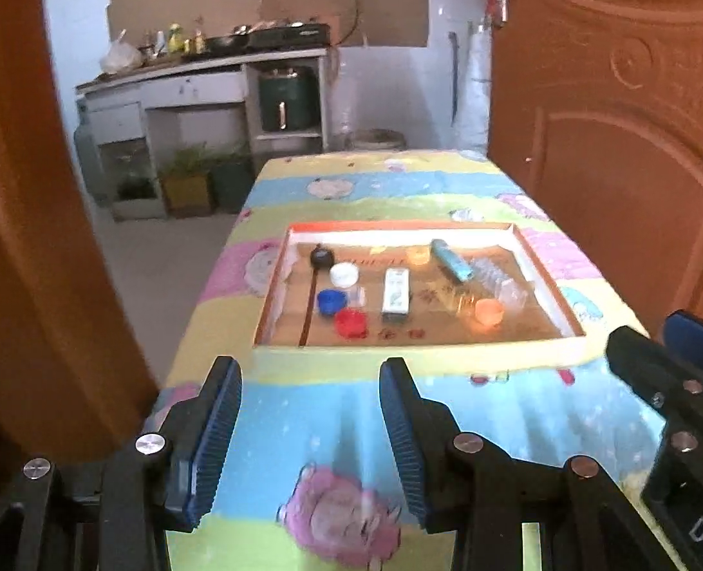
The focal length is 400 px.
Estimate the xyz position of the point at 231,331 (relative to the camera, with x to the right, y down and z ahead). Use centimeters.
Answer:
(-12.1, 4.7, 38.8)

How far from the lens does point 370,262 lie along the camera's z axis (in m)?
0.481

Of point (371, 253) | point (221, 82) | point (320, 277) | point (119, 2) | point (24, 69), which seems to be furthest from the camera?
point (119, 2)

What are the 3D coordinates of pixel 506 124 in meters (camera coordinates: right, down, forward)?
(0.390, -0.386, 0.867)

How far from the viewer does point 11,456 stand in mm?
159

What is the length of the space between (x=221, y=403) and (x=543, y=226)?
1.899ft

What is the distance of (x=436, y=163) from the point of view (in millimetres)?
794

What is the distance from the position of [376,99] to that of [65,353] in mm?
2066

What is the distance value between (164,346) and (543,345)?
1.115m

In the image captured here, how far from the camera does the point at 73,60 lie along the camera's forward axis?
68.90 inches

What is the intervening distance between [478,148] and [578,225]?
842mm

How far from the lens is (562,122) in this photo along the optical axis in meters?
0.691

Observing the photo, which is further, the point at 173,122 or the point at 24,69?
the point at 173,122

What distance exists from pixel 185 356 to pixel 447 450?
1.088 feet

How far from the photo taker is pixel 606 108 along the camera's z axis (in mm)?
571

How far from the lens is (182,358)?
1.165 ft

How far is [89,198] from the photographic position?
7.030 feet

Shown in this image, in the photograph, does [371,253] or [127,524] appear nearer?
[127,524]

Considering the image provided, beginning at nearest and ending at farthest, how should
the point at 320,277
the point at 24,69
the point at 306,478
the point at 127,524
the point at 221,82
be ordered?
1. the point at 127,524
2. the point at 24,69
3. the point at 306,478
4. the point at 320,277
5. the point at 221,82

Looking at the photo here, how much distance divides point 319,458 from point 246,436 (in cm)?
6.0

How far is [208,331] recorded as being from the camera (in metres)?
0.388

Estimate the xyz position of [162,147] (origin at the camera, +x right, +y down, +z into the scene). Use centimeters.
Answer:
(-92.5, -67.7, 171.6)

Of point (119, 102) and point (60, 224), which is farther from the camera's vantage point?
point (119, 102)
